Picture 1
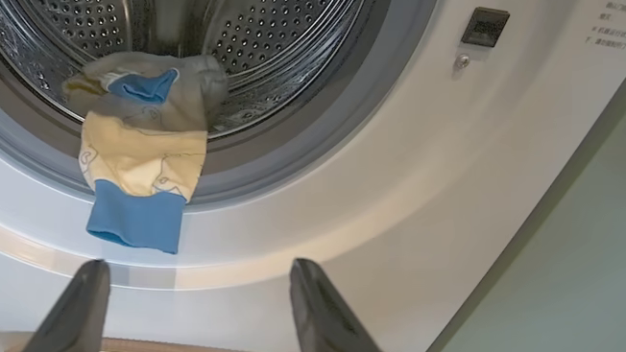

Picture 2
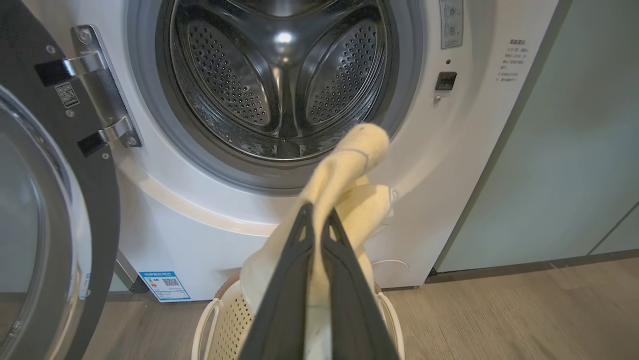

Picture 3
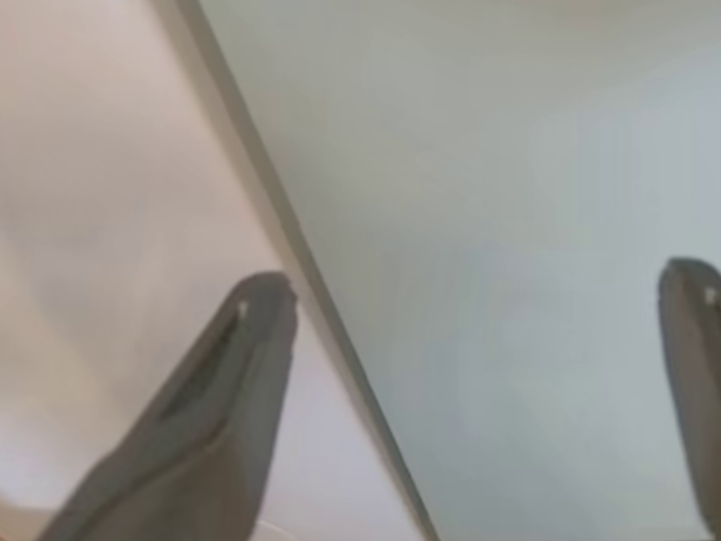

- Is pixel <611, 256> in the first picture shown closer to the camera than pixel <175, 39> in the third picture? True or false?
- false
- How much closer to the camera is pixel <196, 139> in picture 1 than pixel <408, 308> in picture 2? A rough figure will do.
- 18 centimeters
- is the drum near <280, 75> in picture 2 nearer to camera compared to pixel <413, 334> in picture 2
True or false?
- true
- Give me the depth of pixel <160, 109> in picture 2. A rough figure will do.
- 29 centimeters
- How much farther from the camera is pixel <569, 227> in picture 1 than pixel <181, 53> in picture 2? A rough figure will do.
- 12 centimeters
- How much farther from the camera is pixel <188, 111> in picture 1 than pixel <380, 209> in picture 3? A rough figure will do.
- 10 centimeters
